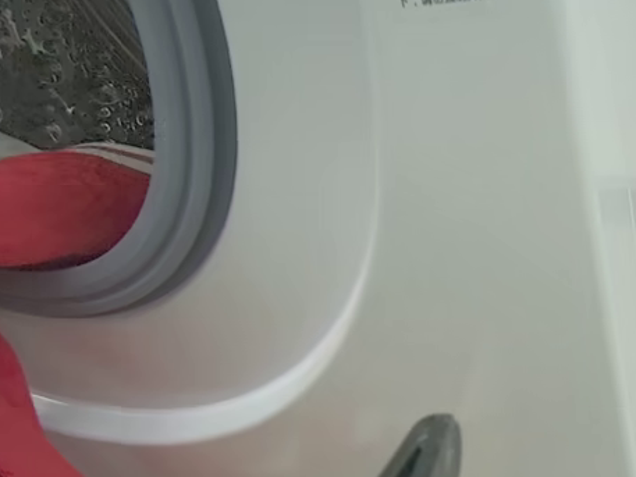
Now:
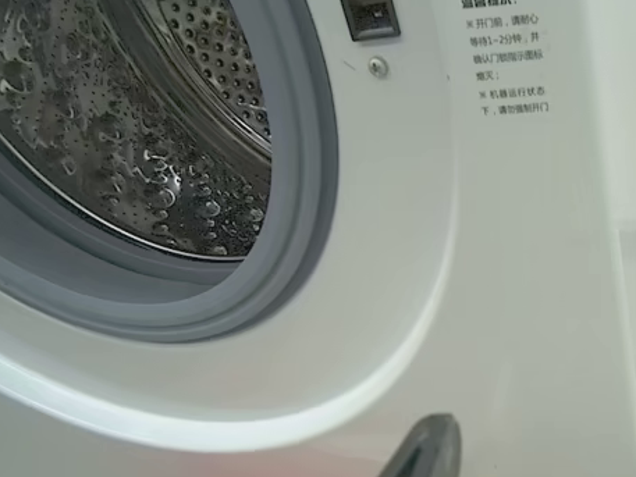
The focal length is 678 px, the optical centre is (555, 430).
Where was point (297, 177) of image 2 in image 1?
[183, 107]
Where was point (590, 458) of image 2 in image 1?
[567, 460]
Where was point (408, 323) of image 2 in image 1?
[339, 293]
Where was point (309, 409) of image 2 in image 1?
[236, 396]
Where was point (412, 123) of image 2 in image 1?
[320, 28]
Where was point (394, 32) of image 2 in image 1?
out of view
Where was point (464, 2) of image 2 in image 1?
out of view
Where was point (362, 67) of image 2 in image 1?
out of view
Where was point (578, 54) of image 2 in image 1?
out of view
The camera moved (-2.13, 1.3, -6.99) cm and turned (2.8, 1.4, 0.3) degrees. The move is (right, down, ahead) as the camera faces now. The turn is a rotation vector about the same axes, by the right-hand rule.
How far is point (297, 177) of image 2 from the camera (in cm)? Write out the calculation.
Match in image 1: (183, 107)
Lens distortion: small
Corrected for the turn = (183, 107) rotated by (-2.8, -1.4, -0.3) degrees = (168, 145)
Parallax in x = 168 - 297 = -129 px
Pixels from centre = 168 - 555 = -387 px
Depth = (focal length × move right - pixels from centre × move ahead) / parallax = (678 × (-2.13) - (-387) × (-6.99)) / (-129) = (-1444.14 - 2705.13) / (-129) = -4149.27 / (-129) = 32.2 cm
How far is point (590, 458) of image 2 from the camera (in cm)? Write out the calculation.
Match in image 1: (567, 460)
Lens distortion: small
Corrected for the turn = (567, 460) rotated by (-2.8, -1.4, -0.3) degrees = (551, 493)
Parallax in x = 551 - 590 = -39 px
Pixels from centre = 551 - 555 = -4 px
Depth = (focal length × move right - pixels from centre × move ahead) / parallax = (678 × (-2.13) - (-4) × (-6.99)) / (-39) = (-1444.14 - 27.96) / (-39) = -1472.1 / (-39) = 37.7 cm
